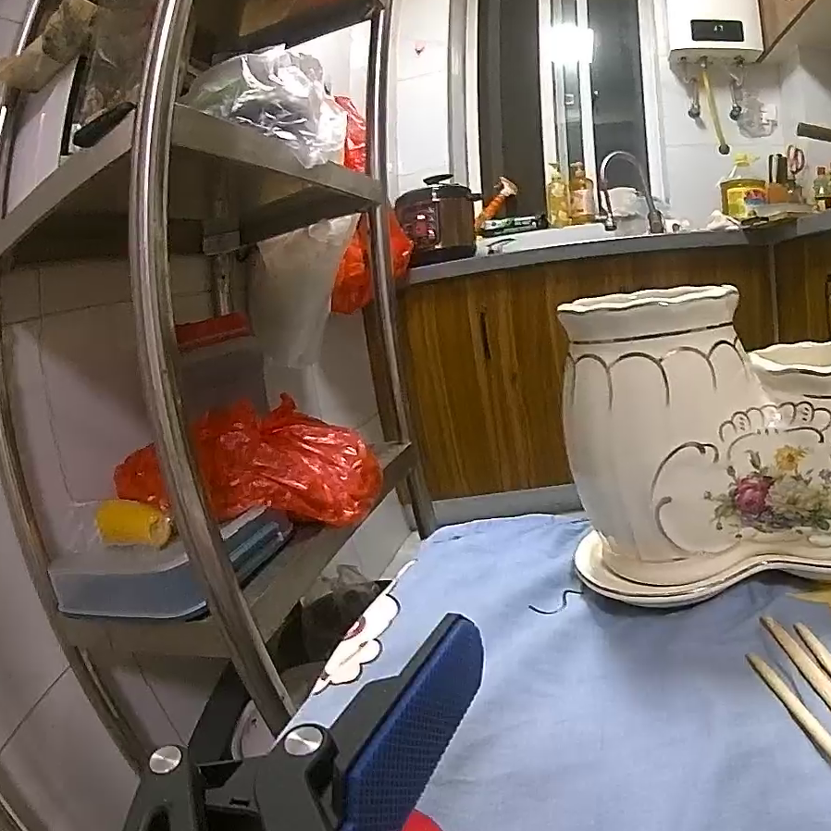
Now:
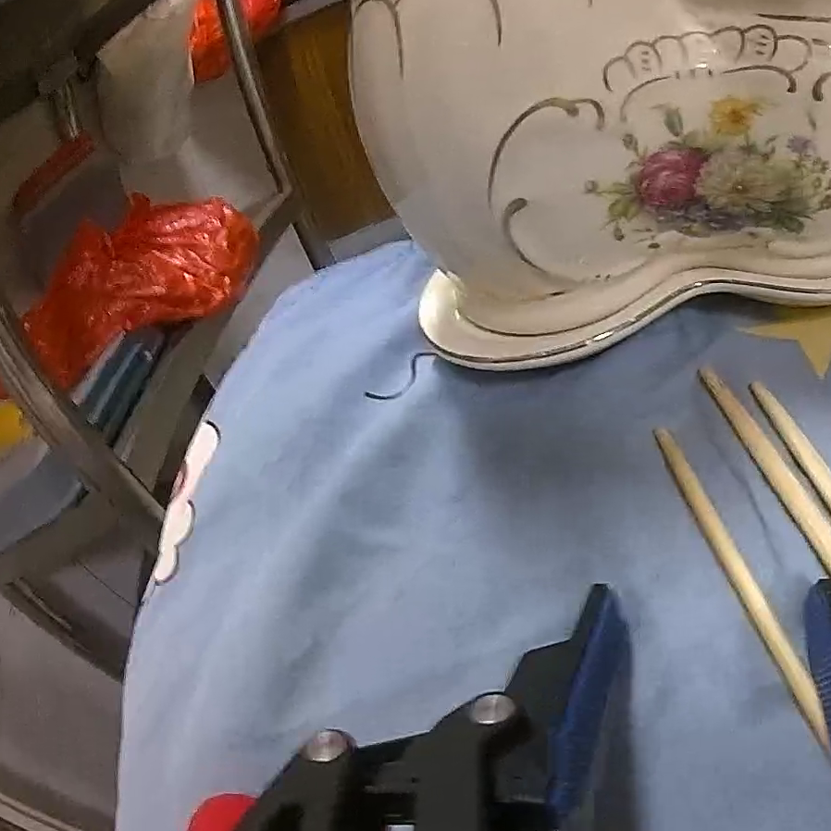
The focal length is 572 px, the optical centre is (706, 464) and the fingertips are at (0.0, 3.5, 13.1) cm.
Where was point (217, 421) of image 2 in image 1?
[398, 598]
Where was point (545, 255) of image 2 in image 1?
[676, 534]
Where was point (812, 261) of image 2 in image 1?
out of view
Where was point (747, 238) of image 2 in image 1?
[795, 534]
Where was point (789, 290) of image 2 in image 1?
[820, 566]
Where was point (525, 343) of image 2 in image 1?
[652, 589]
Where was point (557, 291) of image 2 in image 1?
[678, 558]
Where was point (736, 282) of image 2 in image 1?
[786, 562]
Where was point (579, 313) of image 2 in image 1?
[690, 574]
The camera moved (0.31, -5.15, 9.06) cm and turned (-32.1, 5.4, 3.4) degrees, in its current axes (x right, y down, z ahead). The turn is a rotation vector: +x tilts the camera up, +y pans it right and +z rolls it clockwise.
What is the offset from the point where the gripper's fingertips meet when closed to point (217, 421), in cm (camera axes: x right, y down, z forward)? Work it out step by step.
Same point in image 1: (398, 598)
Lens distortion: too large to triangulate
Estimated depth ≈ 16.7 cm
Right of the camera ≈ -19.8 cm
Down from the camera ≈ -1.7 cm
Offset = (right, down, depth) − fingertips = (-19.8, -1.7, 16.7) − (0.0, 3.5, 13.1) = (-19.8, -5.2, 3.6) cm
Would closing now pinch that exact spot? no
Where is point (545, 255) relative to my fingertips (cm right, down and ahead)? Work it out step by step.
Same point in image 1: (676, 534)
Lens distortion: too large to triangulate
Estimated depth ≈ 13.8 cm
Right of the camera ≈ -4.2 cm
Down from the camera ≈ -5.4 cm
Offset = (right, down, depth) − fingertips = (-4.2, -5.4, 13.8) − (0.0, 3.5, 13.1) = (-4.2, -8.9, 0.7) cm
Would closing now pinch that exact spot? no
